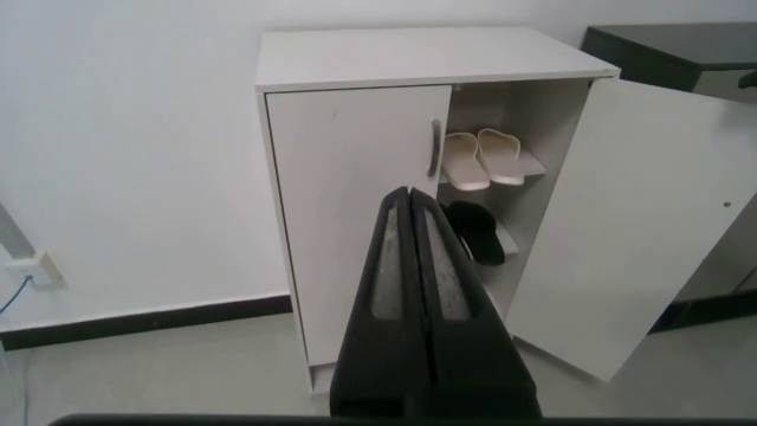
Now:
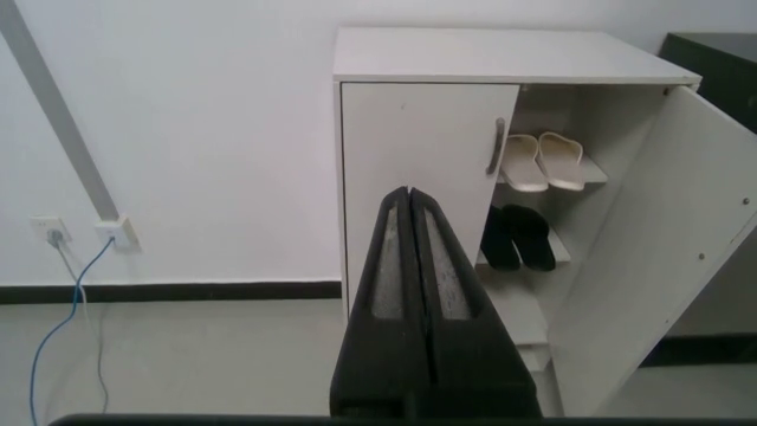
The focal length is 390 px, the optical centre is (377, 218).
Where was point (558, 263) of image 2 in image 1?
[507, 255]
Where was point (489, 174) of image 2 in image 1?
[430, 176]
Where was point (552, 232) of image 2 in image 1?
[500, 225]
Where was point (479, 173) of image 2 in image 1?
[421, 176]
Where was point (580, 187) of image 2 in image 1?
[520, 181]
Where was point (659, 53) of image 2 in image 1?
[581, 47]
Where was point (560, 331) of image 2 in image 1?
[514, 322]
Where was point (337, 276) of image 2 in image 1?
[285, 290]
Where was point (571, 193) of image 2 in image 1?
[513, 187]
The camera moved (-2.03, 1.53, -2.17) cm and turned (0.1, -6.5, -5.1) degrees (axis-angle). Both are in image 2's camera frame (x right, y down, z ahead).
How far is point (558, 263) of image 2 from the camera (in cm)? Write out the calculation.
In image 1: (507, 255)
Lens distortion: small
With the camera's turn undone = (507, 255) rotated by (-0.1, 6.5, 5.1) degrees = (554, 271)
Disparity in y = 271 - 263 = 8 px, too small to triangulate
Depth ≈ 87.0 cm
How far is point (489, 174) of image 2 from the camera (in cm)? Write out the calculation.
In image 1: (430, 176)
Lens distortion: small
With the camera's turn undone = (430, 176) rotated by (-0.1, 6.5, 5.1) degrees = (480, 183)
Disparity in x = 480 - 489 = -9 px, too small to triangulate
Depth ≈ 59.1 cm
